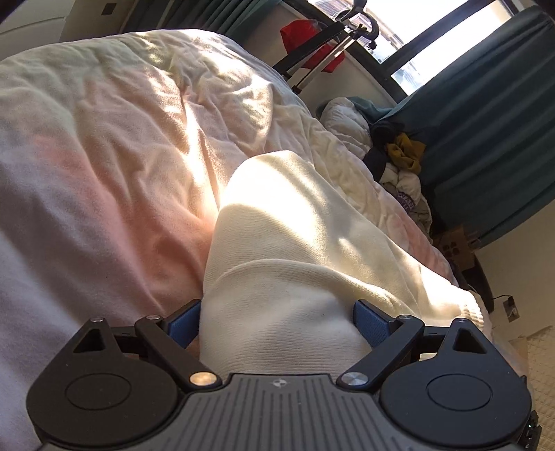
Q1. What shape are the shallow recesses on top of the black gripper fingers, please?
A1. Oval

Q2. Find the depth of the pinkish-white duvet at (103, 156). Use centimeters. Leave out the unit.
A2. 15.2

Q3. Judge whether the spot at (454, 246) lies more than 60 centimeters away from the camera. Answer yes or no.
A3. Yes

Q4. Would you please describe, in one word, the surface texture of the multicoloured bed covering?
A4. Wrinkled

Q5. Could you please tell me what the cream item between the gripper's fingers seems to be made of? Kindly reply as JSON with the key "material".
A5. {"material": "fabric"}

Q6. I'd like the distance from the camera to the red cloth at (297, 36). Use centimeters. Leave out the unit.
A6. 97.5

